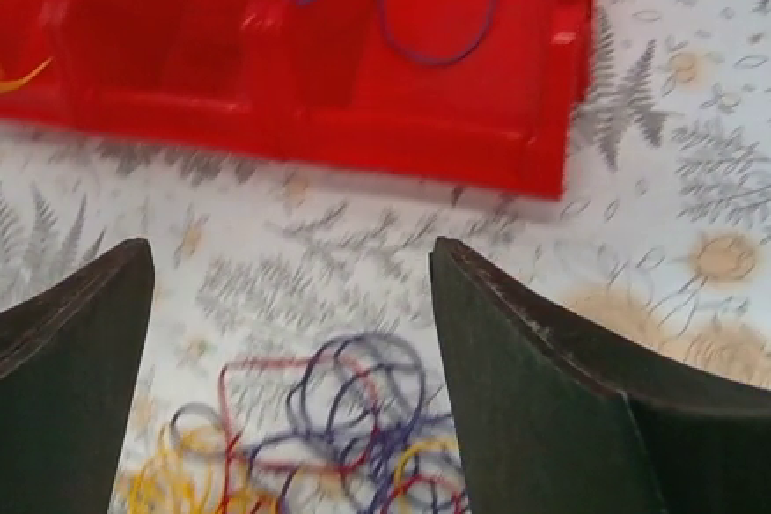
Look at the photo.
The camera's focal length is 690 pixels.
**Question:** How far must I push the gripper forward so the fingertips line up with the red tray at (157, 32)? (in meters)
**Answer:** 0.230 meters.

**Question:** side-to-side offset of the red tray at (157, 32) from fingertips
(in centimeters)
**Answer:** Left by 7.9 centimeters.

